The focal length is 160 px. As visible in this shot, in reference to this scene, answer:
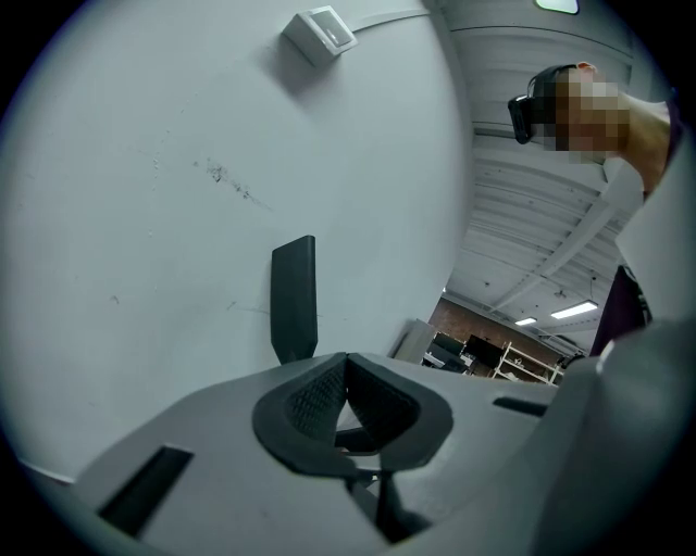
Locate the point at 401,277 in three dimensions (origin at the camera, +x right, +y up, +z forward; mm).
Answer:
(219, -4, 650)

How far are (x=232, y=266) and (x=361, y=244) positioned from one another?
0.277 meters

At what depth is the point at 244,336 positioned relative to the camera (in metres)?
0.246

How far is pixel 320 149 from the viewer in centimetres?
22.5

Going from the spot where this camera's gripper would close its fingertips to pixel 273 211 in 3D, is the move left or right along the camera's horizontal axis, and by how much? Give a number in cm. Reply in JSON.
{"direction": "left", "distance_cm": 11.6}

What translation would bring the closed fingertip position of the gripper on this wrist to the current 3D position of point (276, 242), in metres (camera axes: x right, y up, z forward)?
(-0.117, 0.105, 0.128)

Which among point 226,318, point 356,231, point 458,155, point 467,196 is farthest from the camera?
point 467,196

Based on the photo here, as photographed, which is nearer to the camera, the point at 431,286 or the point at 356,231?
the point at 356,231

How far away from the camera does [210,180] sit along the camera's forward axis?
5.60 inches

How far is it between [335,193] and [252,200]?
0.483 feet

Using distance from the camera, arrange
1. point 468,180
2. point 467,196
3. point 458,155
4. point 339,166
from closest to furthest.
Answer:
point 339,166
point 458,155
point 468,180
point 467,196

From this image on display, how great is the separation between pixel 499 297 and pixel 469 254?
86.67 inches

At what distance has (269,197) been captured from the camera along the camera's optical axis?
0.667 feet

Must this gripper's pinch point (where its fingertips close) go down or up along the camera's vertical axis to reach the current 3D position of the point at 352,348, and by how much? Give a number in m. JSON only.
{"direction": "down", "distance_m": 0.204}

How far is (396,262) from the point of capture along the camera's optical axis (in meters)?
0.561

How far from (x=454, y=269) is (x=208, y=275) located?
4.816 metres

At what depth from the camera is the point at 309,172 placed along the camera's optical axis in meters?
0.230

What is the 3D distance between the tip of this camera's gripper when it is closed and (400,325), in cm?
87.6

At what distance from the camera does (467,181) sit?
1.102 meters

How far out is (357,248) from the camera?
15.01 inches

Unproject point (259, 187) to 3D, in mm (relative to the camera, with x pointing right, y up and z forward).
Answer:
(-119, 120, 189)

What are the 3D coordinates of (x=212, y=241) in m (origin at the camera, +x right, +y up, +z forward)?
(-0.171, 0.044, 0.170)

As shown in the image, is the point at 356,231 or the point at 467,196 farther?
the point at 467,196

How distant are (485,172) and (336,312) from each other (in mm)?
2053

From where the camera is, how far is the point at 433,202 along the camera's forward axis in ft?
2.113

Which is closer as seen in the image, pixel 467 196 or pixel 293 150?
pixel 293 150

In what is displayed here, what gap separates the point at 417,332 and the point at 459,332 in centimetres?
633.5
